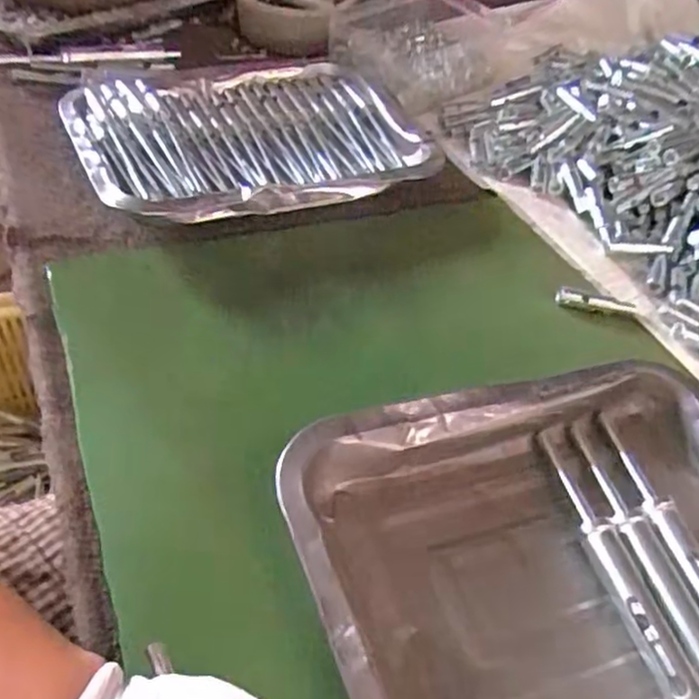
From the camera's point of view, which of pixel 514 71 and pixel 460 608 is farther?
pixel 514 71

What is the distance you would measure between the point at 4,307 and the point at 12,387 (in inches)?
6.22

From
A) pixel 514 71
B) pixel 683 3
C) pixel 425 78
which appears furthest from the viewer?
pixel 683 3

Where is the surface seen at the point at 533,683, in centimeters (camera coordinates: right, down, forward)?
(8.1, 15.0, 29.9)

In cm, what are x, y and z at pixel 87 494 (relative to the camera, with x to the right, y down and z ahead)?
(-13.1, 7.3, 32.0)

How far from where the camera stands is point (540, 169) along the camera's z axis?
551 millimetres

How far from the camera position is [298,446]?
0.31 metres

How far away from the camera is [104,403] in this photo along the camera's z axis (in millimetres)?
358

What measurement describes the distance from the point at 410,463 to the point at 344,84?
0.36 metres

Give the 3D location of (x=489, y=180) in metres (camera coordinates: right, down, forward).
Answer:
(0.110, -0.134, 0.554)

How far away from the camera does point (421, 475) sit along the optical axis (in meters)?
0.35

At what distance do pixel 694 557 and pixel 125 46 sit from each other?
22.23 inches

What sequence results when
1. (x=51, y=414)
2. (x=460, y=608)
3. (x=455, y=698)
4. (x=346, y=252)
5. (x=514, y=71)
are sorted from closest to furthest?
(x=455, y=698)
(x=460, y=608)
(x=51, y=414)
(x=346, y=252)
(x=514, y=71)

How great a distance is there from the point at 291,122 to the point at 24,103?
216mm

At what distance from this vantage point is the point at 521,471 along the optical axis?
368 millimetres

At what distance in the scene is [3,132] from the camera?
1.653ft

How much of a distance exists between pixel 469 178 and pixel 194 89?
9.22 inches

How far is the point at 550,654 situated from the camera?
12.32 inches

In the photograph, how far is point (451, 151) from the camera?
57.2 cm

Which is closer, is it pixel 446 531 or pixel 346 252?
pixel 446 531

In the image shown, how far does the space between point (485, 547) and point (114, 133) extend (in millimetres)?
379

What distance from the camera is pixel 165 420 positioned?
36.0cm

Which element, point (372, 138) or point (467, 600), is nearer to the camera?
point (467, 600)
